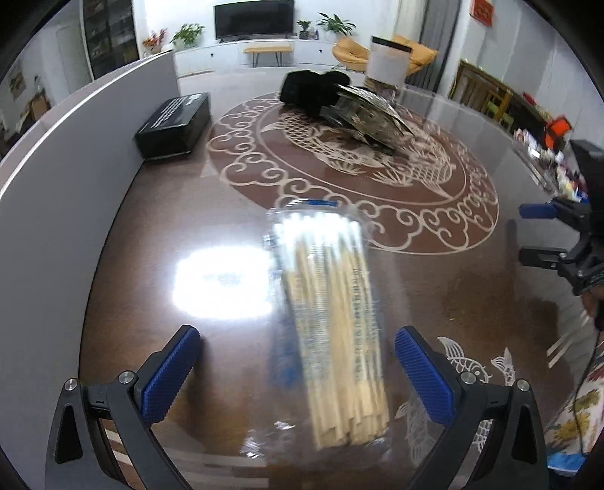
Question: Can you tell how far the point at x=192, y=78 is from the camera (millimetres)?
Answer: Depth: 399 mm.

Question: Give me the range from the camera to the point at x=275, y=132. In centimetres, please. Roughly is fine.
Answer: Close to 24 cm.

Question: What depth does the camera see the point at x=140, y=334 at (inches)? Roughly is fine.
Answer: 5 in.

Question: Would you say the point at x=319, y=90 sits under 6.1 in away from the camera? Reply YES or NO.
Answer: NO

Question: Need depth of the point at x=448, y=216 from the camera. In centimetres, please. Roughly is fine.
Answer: Depth: 19 cm.

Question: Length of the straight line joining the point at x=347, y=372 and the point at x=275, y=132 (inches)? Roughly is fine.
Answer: 10 in

